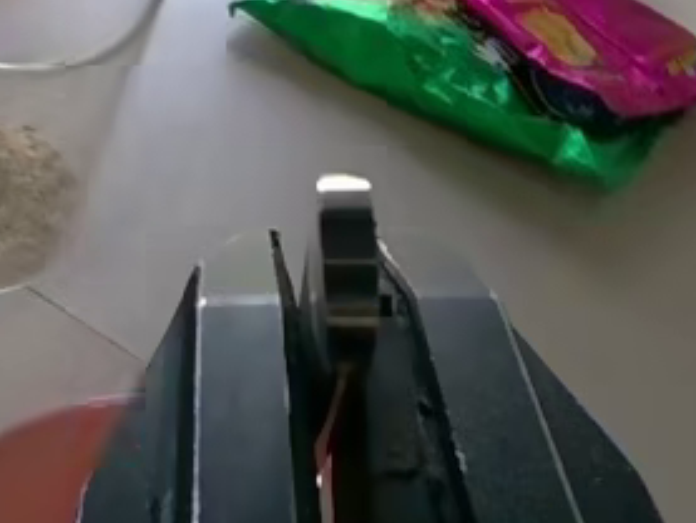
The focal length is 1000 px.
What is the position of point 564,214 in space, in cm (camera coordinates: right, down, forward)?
(10.2, -2.1, 48.5)

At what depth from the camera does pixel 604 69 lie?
50.2 centimetres

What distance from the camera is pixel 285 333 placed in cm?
7.5

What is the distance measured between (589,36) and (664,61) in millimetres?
42

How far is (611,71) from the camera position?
1.650 feet

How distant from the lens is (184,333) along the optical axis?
76mm

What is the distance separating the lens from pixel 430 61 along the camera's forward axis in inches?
19.11

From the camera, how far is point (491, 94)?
48.2 centimetres

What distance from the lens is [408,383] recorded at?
75 mm

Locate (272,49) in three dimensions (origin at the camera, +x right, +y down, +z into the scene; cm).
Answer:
(-3.8, -10.8, 50.6)

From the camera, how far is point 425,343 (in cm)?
7.5

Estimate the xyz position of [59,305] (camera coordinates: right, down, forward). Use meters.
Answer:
(-0.096, 0.016, 0.325)

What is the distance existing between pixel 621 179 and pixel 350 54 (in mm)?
140

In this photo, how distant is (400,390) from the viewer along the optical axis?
0.243 feet
